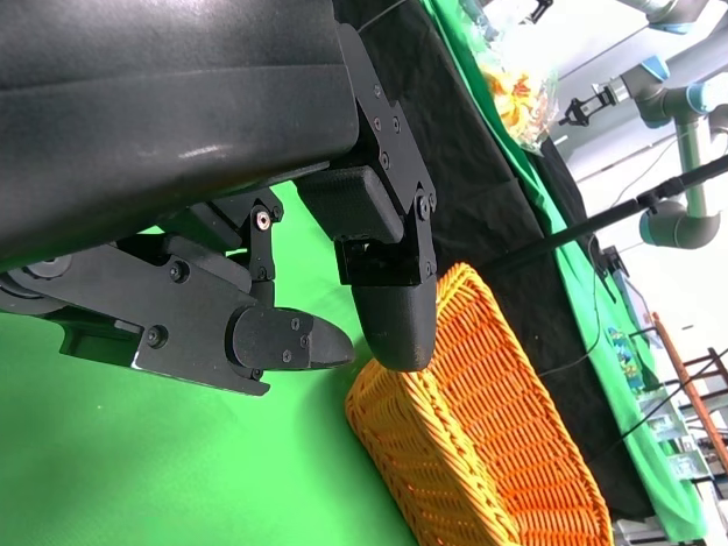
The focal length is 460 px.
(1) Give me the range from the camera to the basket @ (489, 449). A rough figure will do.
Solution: 43 centimeters
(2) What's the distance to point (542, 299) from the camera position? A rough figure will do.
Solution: 83 centimeters
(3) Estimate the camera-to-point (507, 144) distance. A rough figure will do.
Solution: 79 centimeters
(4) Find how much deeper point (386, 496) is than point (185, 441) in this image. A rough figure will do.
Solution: 9 centimeters
